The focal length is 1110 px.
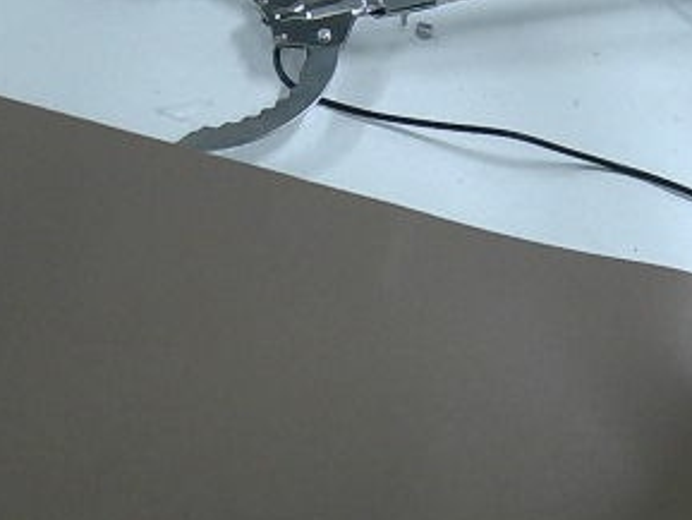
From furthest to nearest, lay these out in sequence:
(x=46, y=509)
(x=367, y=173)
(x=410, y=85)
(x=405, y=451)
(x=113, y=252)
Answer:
(x=410, y=85) → (x=367, y=173) → (x=113, y=252) → (x=405, y=451) → (x=46, y=509)

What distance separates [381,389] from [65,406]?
0.08m

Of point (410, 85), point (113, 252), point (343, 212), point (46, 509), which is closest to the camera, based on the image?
point (46, 509)

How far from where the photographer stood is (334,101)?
1.753 ft

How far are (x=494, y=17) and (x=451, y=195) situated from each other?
0.442 ft

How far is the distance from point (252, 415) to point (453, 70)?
305 millimetres

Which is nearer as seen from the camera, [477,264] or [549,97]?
[477,264]

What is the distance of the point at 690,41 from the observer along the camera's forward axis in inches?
23.96

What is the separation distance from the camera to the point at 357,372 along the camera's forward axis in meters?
0.31

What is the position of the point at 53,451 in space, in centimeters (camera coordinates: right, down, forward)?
(-7.3, 4.8, 28.7)

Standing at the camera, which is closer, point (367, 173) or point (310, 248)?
point (310, 248)

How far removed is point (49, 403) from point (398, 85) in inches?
11.76

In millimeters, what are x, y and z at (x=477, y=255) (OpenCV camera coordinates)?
(41, -2, 347)

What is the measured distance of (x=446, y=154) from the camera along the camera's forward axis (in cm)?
52.4

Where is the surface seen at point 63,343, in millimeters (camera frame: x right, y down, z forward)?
(-75, 23, 308)

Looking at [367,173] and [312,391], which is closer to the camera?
[312,391]

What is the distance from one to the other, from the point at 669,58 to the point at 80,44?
0.30m

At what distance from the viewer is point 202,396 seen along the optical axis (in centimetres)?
30.3

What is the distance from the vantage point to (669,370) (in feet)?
1.08

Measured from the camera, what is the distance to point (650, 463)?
12.05 inches

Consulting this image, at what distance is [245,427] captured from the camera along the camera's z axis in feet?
0.98

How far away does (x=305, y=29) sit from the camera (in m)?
0.53
